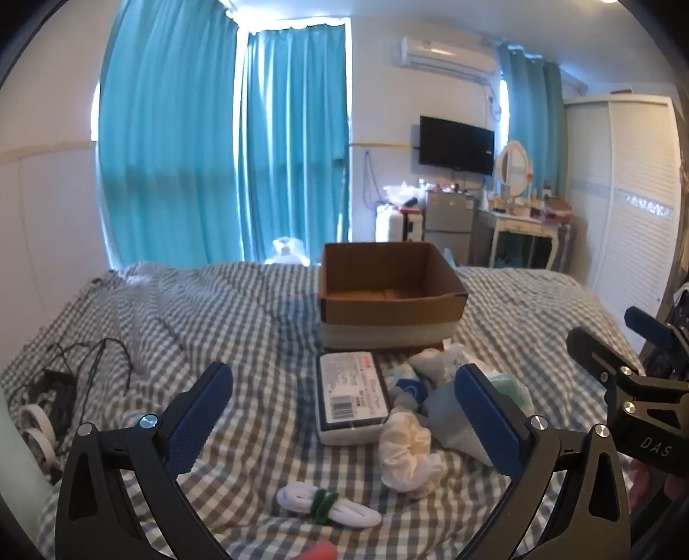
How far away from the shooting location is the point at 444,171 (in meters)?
1.958

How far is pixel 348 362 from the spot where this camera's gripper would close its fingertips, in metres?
0.195

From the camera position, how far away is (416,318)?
1.192ft

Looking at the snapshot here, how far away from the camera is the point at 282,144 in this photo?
1956 millimetres

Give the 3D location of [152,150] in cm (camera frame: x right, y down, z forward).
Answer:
(-88.1, -65.3, 87.4)

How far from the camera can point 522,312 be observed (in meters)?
0.479

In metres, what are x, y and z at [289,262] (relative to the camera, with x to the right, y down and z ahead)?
(-0.339, -0.179, 1.683)

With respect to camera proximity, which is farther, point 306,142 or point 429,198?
point 306,142

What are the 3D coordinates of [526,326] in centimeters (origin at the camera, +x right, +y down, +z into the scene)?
(35.9, 7.1, 42.6)

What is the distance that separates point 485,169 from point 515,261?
84.7cm

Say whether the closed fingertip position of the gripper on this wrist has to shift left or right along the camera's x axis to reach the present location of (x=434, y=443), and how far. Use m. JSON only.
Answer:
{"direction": "right", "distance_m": 0.109}

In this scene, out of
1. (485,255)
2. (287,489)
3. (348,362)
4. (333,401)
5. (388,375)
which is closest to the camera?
(287,489)

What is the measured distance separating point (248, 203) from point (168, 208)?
106.7cm

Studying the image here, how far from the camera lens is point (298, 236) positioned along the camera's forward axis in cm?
229.1

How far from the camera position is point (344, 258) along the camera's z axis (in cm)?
50.7

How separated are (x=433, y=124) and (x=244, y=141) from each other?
1557mm

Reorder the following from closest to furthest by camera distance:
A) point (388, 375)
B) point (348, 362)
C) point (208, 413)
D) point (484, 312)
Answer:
point (208, 413) < point (348, 362) < point (388, 375) < point (484, 312)

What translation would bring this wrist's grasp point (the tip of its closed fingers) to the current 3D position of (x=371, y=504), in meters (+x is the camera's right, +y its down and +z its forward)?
(0.031, 0.184, 0.075)

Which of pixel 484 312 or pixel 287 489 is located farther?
pixel 484 312

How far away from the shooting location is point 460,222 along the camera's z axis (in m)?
1.806

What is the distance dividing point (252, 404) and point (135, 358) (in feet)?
0.799

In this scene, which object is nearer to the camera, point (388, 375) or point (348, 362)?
point (348, 362)

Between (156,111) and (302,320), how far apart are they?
1247 millimetres

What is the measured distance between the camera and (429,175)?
1.985m

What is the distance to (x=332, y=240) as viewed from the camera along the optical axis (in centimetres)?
232.2

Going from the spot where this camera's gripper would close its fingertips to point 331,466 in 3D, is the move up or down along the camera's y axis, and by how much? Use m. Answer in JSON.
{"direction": "down", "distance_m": 0.157}

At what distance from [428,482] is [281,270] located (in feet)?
1.827
